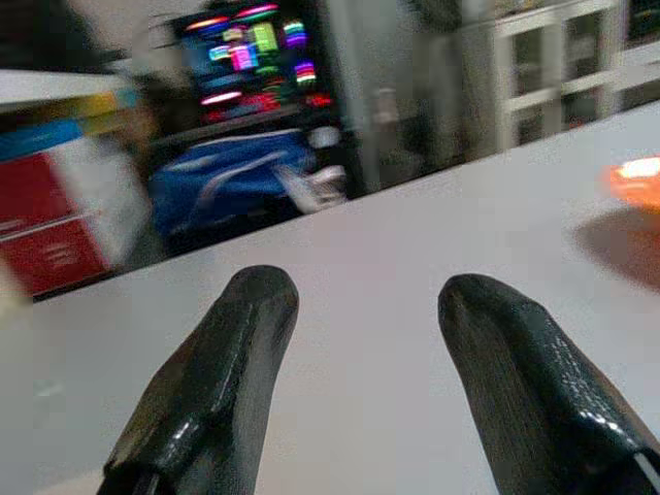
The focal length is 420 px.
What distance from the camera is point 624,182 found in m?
0.41

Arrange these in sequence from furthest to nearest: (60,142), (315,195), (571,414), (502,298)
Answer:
(315,195)
(60,142)
(502,298)
(571,414)

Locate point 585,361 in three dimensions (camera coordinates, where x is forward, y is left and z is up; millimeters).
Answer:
(67, -40, -18)

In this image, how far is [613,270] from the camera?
1.256 feet

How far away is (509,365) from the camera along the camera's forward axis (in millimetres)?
70

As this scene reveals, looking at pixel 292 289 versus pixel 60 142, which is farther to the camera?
pixel 60 142

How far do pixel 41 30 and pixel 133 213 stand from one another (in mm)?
384

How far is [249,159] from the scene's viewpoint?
28.52 inches

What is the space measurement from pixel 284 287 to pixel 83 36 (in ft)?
3.37

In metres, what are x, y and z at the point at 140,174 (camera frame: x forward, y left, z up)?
(0.901, 0.413, 0.155)

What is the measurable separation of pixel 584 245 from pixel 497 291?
0.41 meters

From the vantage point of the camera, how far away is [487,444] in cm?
8.4

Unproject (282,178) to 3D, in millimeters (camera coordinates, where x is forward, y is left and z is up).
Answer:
(733, 89, 119)

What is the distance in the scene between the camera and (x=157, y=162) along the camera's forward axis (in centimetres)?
93.5

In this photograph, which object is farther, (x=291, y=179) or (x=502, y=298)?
(x=291, y=179)

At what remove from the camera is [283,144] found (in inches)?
31.11

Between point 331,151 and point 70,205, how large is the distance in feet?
1.77

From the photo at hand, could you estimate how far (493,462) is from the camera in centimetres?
8.1

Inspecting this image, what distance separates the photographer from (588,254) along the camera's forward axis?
0.41 m

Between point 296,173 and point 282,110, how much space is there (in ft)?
0.89

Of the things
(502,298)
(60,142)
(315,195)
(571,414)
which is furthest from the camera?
(315,195)

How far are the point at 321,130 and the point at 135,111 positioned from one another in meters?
0.41

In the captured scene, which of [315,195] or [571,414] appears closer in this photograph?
[571,414]
